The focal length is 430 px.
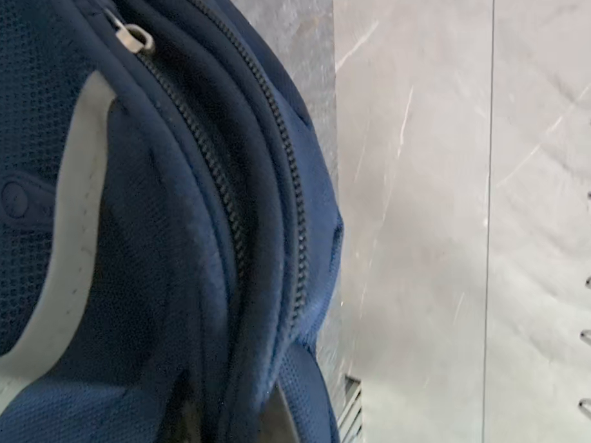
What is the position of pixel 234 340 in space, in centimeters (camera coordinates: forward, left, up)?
(8.0, 1.1, -2.0)

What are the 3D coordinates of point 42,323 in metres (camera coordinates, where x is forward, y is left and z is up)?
(0.114, 0.070, -0.026)

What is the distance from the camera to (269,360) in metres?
0.079

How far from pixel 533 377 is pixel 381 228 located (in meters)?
0.253

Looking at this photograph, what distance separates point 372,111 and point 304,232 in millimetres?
588

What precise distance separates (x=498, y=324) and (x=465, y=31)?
1.202ft

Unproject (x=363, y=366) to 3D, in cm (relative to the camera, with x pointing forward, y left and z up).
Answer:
(77.4, -10.2, -21.6)

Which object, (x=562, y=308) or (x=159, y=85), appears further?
(x=562, y=308)

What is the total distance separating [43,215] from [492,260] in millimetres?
616

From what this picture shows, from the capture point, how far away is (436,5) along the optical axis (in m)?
0.572

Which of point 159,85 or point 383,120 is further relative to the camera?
point 383,120

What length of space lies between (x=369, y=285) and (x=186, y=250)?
665 mm

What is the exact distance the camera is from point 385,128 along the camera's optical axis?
0.647 meters

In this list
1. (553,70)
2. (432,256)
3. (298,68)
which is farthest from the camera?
(432,256)

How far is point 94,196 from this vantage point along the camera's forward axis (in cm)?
11.2

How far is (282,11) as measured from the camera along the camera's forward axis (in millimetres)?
440

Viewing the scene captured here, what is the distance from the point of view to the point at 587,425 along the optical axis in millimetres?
639

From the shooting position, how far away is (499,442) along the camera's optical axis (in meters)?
0.701

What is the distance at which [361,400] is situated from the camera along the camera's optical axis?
31.18 inches

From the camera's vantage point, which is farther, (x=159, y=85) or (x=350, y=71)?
(x=350, y=71)

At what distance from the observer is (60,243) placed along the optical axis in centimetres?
11.2

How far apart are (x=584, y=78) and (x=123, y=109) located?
0.587 meters

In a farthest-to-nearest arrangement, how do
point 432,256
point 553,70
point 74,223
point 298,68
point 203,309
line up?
point 432,256 > point 553,70 > point 298,68 > point 74,223 > point 203,309
